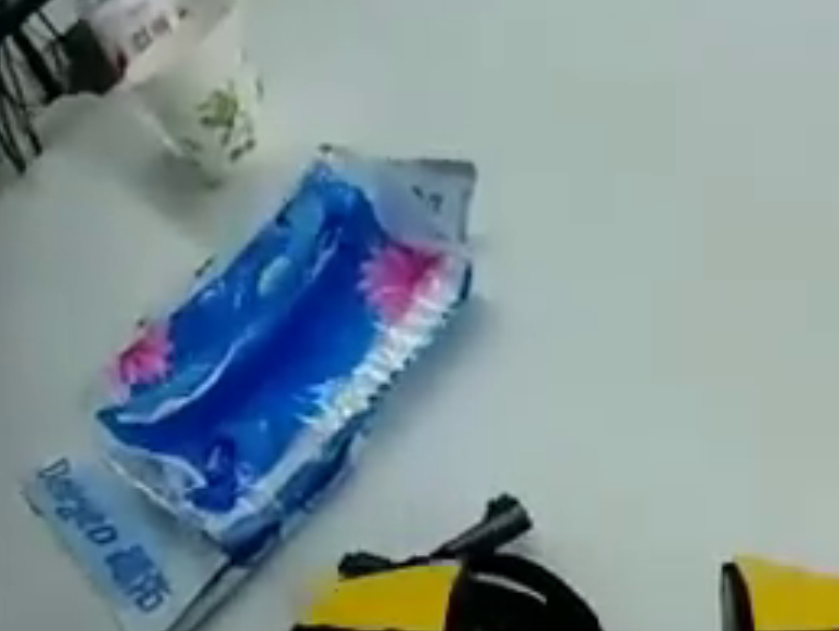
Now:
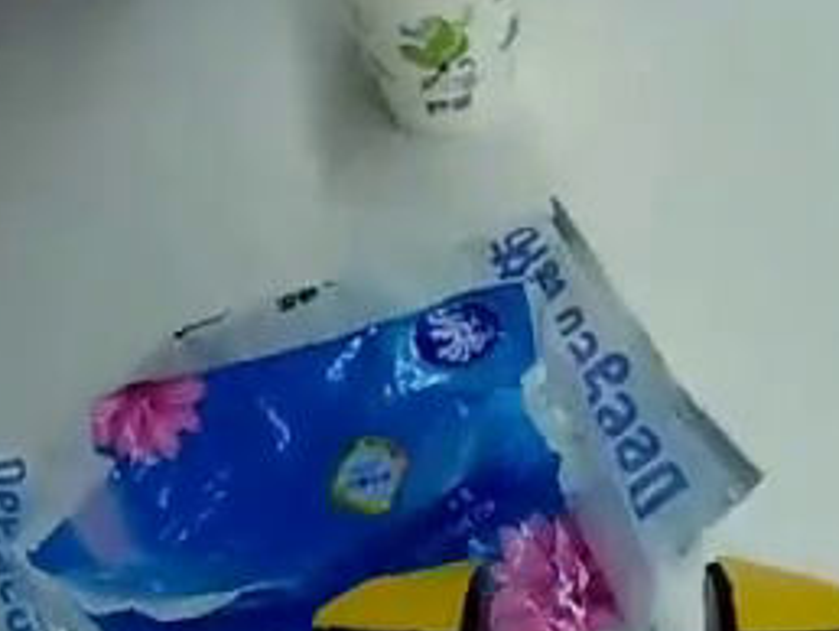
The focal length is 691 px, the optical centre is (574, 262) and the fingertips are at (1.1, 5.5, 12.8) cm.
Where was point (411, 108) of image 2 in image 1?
[219, 163]
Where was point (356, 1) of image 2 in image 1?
[163, 104]
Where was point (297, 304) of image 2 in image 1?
[201, 263]
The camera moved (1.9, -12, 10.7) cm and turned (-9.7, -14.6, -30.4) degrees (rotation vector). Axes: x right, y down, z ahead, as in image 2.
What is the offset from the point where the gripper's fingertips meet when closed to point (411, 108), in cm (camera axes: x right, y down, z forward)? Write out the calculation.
Match in image 1: (219, 163)
Lens distortion: too large to triangulate
Depth ≈ 23.5 cm
Right of the camera ≈ -5.8 cm
Down from the camera ≈ -5.4 cm
From the fingertips = (right, down, depth) - fingertips = (-5.8, -5.4, 23.5) - (1.1, 5.5, 12.8) = (-6.9, -10.9, 10.7) cm
Between the fingers? no
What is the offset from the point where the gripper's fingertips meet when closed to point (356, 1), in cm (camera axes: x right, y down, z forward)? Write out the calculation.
Match in image 1: (163, 104)
Lens distortion: too large to triangulate
Depth ≈ 19.6 cm
Right of the camera ≈ -6.8 cm
Down from the camera ≈ -8.1 cm
From the fingertips = (right, down, depth) - fingertips = (-6.8, -8.1, 19.6) - (1.1, 5.5, 12.8) = (-7.9, -13.6, 6.8) cm
Between the fingers? no
